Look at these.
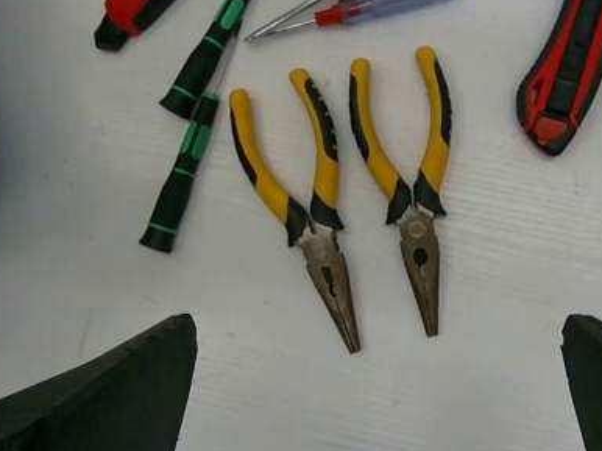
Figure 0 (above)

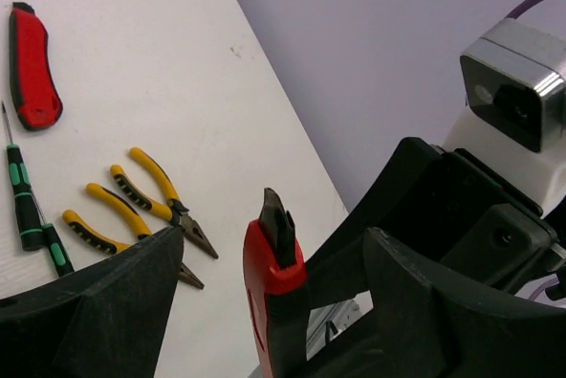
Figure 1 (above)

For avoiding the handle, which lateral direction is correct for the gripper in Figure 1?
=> right
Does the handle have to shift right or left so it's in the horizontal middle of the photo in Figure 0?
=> left
